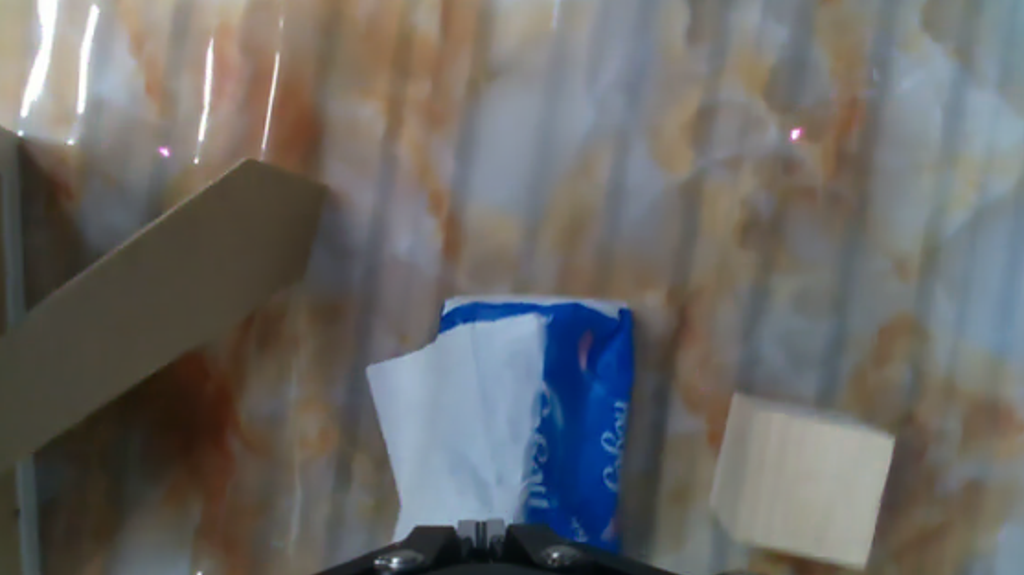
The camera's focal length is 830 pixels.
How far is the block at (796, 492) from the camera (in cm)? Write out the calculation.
Actual size ≈ 6.4 cm
Opposite edges: (783, 551), (815, 411)
Size in the image = sqrt((815 - 783)^2 + (551 - 411)^2) = 144 px
Depth = focal length * actual size / size in the image = 830 * 6.4 / 144 = 36.9 cm
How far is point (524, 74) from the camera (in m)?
0.43
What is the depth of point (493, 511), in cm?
37.3
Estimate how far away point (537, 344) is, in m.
0.38
